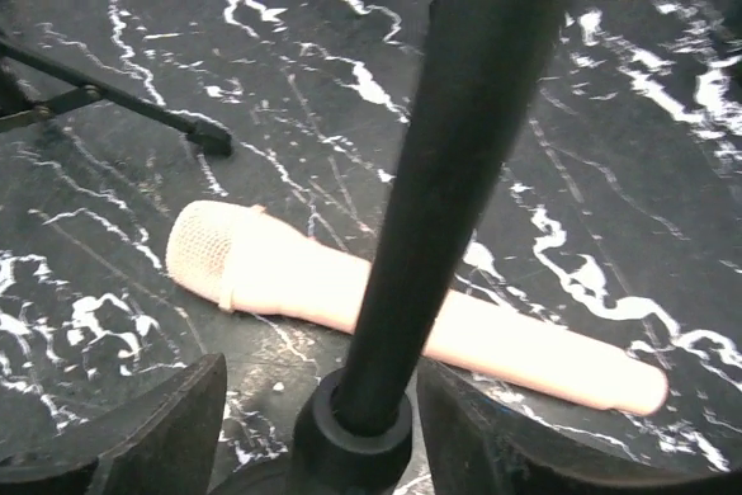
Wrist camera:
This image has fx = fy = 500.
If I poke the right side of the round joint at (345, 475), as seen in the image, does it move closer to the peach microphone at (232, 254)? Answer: Yes.
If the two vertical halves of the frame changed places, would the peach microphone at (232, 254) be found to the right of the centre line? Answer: Yes.
